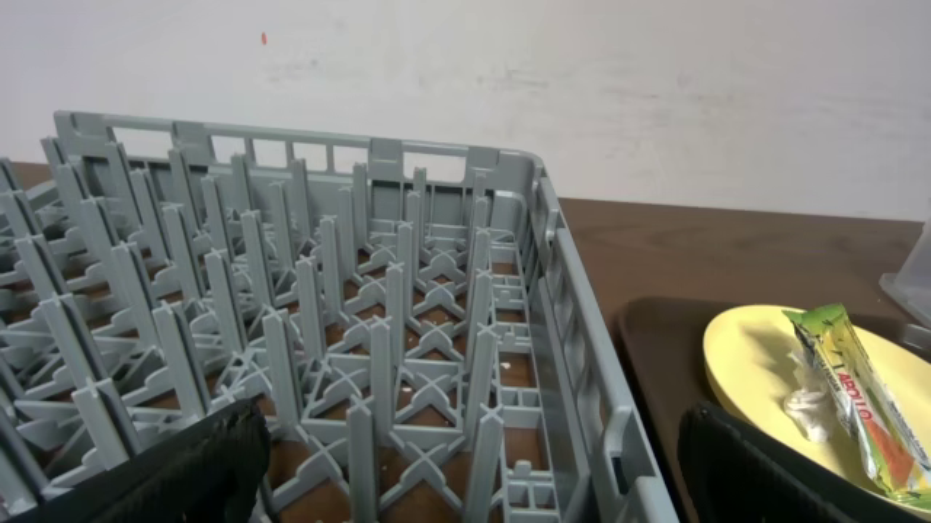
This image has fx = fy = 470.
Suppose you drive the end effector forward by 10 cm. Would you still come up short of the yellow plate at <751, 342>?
Yes.
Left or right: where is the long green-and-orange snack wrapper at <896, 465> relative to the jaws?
Right.
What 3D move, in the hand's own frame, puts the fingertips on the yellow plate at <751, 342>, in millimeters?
Right by 226 mm; down by 151 mm; forward by 240 mm.
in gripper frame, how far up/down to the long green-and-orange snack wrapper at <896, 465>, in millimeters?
Down by 152 mm.
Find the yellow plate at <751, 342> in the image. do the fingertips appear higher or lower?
Lower.
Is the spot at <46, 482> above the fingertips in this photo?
No.
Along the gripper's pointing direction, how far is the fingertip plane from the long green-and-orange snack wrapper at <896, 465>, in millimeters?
121 mm.
